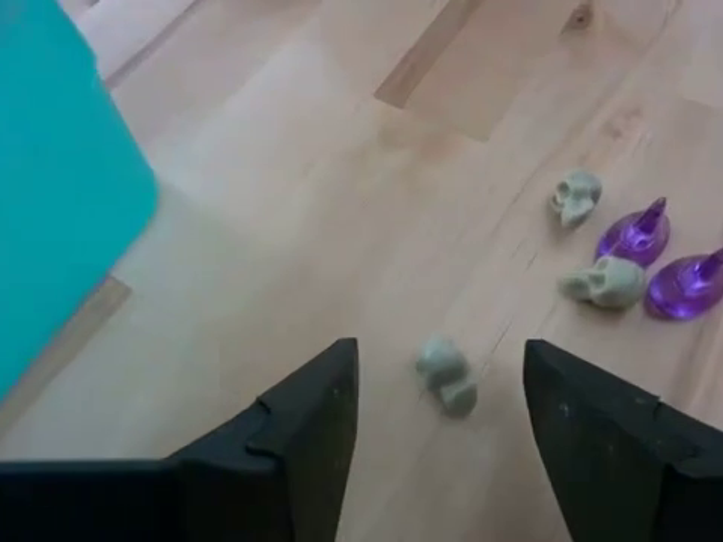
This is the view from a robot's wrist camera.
If the robot picked up the teal bin located at <3, 196>, it would carry it to the grey skull trinket located at <446, 375> by moving it to the right in the frame.
The answer for where the teal bin located at <3, 196> is vertically in the image relative to the grey skull trinket located at <446, 375> is up.
